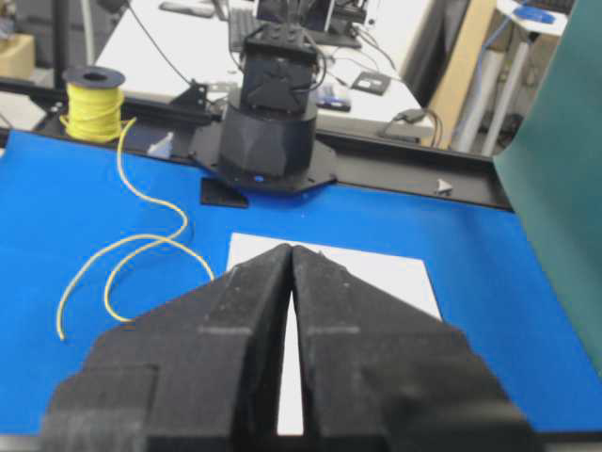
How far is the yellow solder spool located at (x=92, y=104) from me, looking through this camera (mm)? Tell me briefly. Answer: It's 794 mm away.
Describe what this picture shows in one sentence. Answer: A dark gripper reaches over a blue work surface with a white rectangle and a loose yellow cord on it, while a black robot base and a cluttered white desk stand behind.
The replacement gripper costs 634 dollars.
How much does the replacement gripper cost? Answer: 634 dollars
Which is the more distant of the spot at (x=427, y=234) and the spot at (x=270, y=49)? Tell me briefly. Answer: The more distant is the spot at (x=427, y=234).
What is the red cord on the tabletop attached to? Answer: The cord is actually yellow, and it runs from a spool at the back left of the table.
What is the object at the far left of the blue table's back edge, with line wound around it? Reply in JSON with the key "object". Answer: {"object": "spool"}
